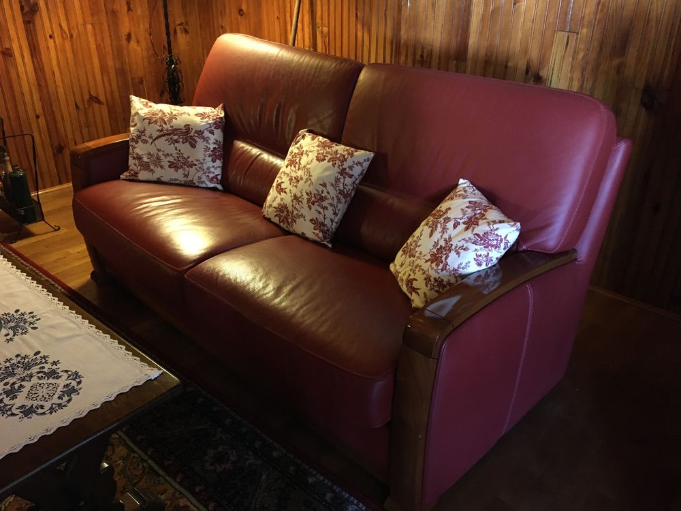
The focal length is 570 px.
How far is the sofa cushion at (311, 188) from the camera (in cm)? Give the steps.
Opposite edges: (338, 143), (293, 234)
Actual size ≈ 36.8 cm
Apparent size = √((338 - 293)² + (234 - 143)²) = 102 px
Depth = focal length · actual size / apparent size = 570 · 36.8 / 102 = 205.6 cm
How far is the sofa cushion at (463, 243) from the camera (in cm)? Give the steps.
Opposite edges: (497, 206), (411, 305)
Actual size ≈ 38.2 cm
Apparent size = √((497 - 411)² + (305 - 206)²) = 131 px
Depth = focal length · actual size / apparent size = 570 · 38.2 / 131 = 166.2 cm
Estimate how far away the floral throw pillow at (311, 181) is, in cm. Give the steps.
Opposite edges: (338, 143), (293, 234)
Actual size ≈ 36.8 cm
Apparent size = √((338 - 293)² + (234 - 143)²) = 102 px
Depth = focal length · actual size / apparent size = 570 · 36.8 / 102 = 205.6 cm
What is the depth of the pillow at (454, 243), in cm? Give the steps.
Opposite edges: (497, 207), (411, 305)
Actual size ≈ 38.2 cm
Apparent size = √((497 - 411)² + (305 - 207)²) = 130 px
Depth = focal length · actual size / apparent size = 570 · 38.2 / 130 = 167.5 cm
